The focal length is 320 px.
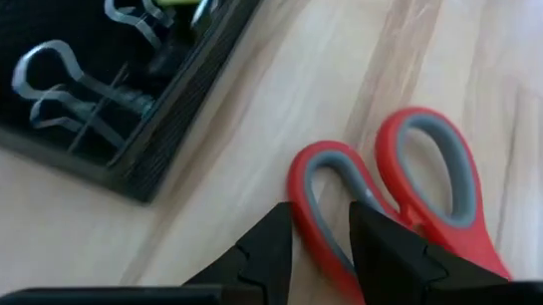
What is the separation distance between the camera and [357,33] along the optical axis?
11.8 cm

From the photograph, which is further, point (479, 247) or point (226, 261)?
point (479, 247)

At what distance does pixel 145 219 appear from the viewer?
0.089 m

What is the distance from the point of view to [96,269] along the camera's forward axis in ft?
0.274

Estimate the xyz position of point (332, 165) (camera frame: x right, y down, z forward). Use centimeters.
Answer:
(1.9, 0.4, 9.9)

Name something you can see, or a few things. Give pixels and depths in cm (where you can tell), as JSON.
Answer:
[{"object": "red-handled scissors", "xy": [434, 183], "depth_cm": 10.5}, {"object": "black mesh organizer", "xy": [166, 124]}]

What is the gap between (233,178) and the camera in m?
0.095

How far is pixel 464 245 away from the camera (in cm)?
9.1

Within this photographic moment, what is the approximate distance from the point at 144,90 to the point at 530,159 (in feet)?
0.440

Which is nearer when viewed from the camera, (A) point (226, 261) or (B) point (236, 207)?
(A) point (226, 261)

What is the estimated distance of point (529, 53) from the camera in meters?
0.127

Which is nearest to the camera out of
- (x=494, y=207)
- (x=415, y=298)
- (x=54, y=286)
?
(x=415, y=298)

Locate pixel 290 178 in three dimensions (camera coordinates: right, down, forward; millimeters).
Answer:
(6, 8, 95)

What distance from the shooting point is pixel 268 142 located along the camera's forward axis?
10.0 centimetres

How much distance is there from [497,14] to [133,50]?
0.472ft

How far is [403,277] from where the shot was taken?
65mm

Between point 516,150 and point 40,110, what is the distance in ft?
0.508

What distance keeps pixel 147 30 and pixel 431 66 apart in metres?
0.100
